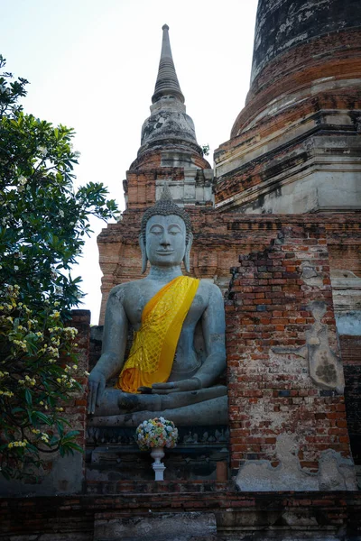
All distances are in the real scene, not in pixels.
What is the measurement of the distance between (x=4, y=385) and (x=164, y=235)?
3.36 metres

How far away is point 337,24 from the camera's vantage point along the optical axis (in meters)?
16.5

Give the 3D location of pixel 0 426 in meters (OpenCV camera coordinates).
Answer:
(-1.27, 1.11, 5.59)

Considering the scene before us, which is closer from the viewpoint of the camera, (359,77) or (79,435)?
(79,435)

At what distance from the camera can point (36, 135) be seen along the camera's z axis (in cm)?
696

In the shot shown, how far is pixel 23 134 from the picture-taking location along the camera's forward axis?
272 inches

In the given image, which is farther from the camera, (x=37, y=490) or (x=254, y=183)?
(x=254, y=183)

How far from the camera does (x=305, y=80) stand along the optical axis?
52.9 feet

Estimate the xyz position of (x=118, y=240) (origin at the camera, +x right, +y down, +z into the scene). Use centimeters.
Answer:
(-90, -44, 1148)

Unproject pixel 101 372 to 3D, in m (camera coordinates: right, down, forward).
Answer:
(-0.74, 0.97, 7.45)

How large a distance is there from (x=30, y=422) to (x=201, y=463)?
5.89ft

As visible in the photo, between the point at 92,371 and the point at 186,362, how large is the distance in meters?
0.92

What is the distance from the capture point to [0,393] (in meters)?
5.20

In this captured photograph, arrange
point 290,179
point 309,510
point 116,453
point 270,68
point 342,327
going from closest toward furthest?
point 309,510
point 116,453
point 342,327
point 290,179
point 270,68

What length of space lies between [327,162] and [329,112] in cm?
135

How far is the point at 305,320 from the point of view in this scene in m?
6.49

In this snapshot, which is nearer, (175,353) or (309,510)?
(309,510)

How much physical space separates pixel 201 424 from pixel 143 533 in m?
1.74

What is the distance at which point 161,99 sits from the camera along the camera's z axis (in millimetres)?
17625

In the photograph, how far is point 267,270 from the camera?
264 inches

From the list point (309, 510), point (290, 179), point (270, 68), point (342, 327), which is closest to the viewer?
point (309, 510)

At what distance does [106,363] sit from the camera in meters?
7.61

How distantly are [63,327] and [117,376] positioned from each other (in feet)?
5.83
